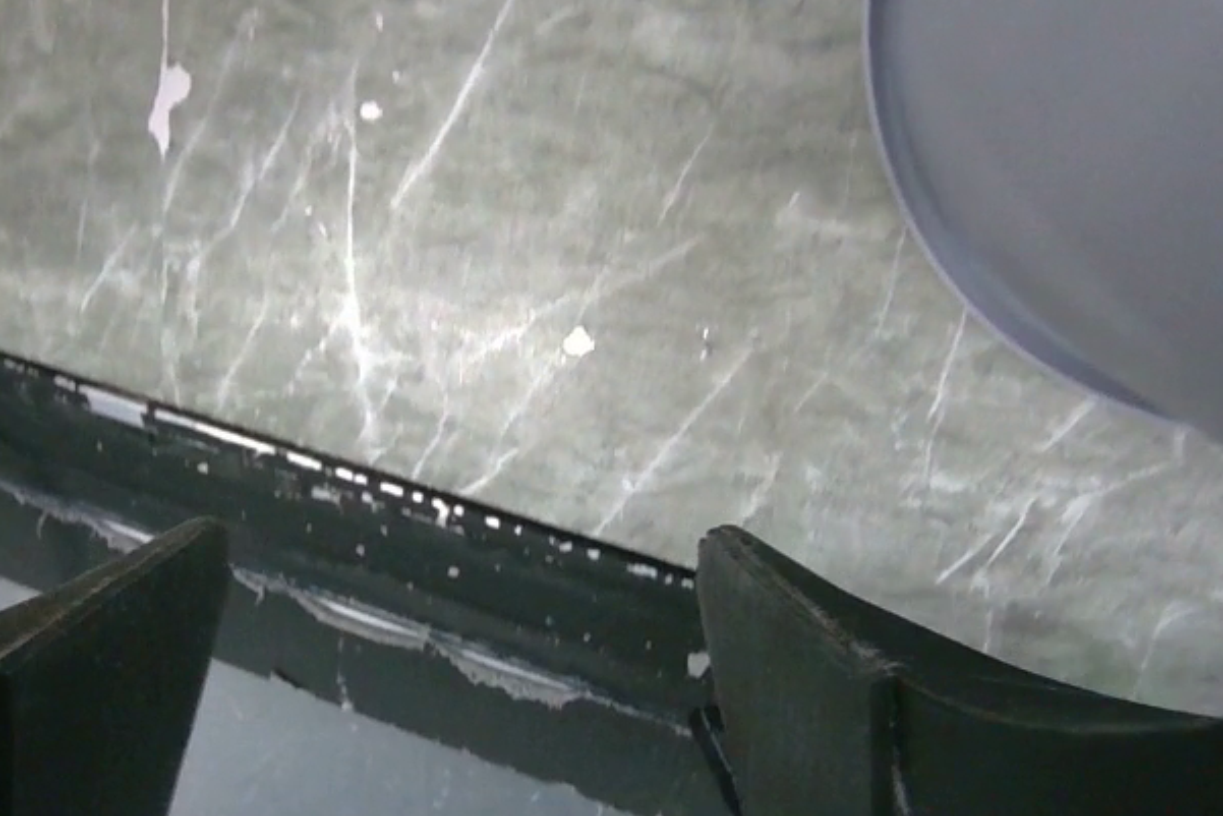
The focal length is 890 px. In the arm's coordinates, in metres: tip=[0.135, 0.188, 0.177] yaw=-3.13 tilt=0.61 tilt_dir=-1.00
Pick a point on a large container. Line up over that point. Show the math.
Large container: at (1108, 76)
Spot straight below the gripper: (658, 316)
Offset right in the picture ≈ 0.117 m
Offset up in the picture ≈ 0.076 m
Picture right, in the arm's axes = (cos(yaw), sin(yaw)) = (cos(-3.13), sin(-3.13)) = (-1.000, -0.012)
Picture up, in the arm's axes = (-sin(yaw), cos(yaw)) = (0.012, -1.000)
Move = offset right × picture right + offset up × picture up = 0.117 × (-1.000, -0.012) + 0.076 × (0.012, -1.000) = (-0.116, -0.077) m
New position = tip + move = (0.135, 0.188) + (-0.116, -0.077) = (0.019, 0.111) m
Distance to move = √((-0.116)² + (-0.077)²) = 0.139 m
Already lined up (within 0.02 m)? 0.139 ≥ 0.02, so no
